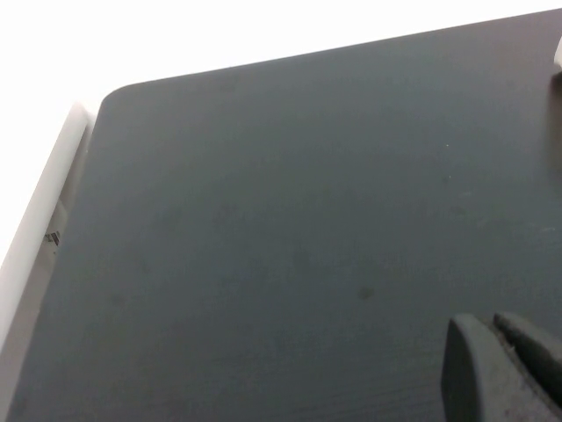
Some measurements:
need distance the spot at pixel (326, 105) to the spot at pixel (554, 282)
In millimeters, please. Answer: 264 mm
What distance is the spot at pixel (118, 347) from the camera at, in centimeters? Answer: 32.5 cm
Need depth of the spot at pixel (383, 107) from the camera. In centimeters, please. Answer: 47.8 cm
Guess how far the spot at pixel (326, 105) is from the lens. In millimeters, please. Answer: 498 mm
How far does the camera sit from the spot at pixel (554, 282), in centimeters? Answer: 30.6 cm
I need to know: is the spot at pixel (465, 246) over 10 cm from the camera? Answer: Yes
